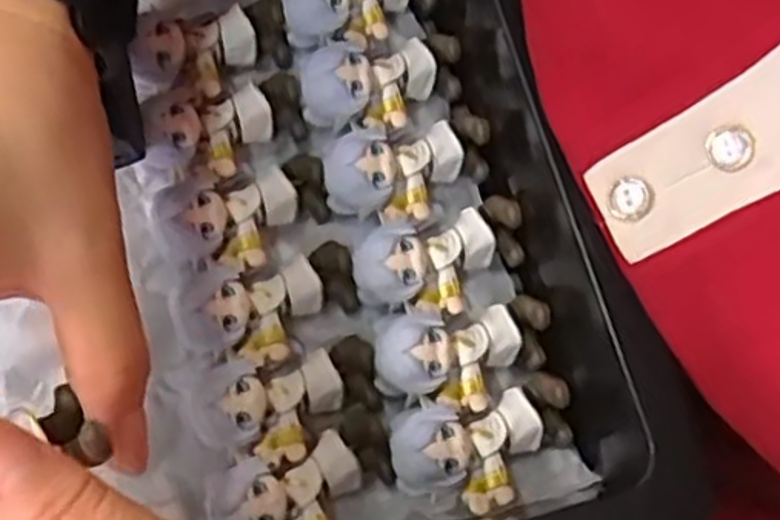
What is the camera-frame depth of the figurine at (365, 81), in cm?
34.7
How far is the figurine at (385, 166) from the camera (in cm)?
34.1
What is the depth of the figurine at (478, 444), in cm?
30.9
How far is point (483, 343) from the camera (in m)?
0.309
